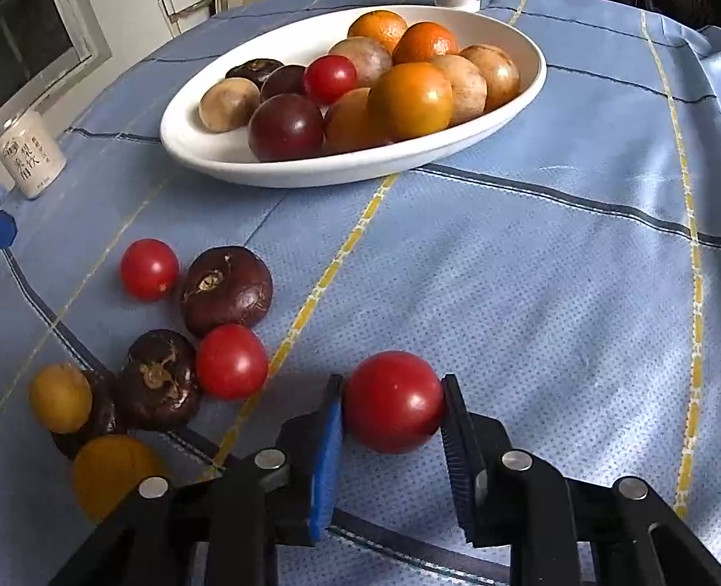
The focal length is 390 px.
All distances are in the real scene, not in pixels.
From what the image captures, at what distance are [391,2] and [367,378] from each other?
51.3 cm

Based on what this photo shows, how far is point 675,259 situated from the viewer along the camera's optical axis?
0.446 feet

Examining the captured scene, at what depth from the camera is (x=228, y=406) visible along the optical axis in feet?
0.47

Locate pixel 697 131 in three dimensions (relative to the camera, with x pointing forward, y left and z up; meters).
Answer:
(0.180, -0.233, 0.114)

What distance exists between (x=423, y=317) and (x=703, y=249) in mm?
145

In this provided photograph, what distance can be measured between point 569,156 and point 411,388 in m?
0.17

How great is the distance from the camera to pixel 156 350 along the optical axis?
138 mm

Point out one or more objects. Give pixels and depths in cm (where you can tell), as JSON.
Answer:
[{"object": "white oval bowl", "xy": [239, 160]}, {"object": "round table", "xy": [583, 249], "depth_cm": 15.0}, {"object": "drink can", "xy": [29, 163]}, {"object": "red tomato", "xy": [392, 401], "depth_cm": 10.2}]

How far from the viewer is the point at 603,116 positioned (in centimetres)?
20.2

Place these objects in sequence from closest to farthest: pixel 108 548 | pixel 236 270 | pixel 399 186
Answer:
pixel 108 548 < pixel 236 270 < pixel 399 186

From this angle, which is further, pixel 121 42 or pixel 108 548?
pixel 121 42

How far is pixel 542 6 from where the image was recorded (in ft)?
1.13

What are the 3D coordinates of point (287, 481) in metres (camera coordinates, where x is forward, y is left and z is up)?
(0.077, 0.016, -0.041)

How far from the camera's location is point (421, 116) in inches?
5.83

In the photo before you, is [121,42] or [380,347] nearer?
[380,347]

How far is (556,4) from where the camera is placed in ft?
1.12

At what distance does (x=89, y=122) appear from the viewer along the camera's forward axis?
38.2cm

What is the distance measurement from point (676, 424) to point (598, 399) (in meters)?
0.04
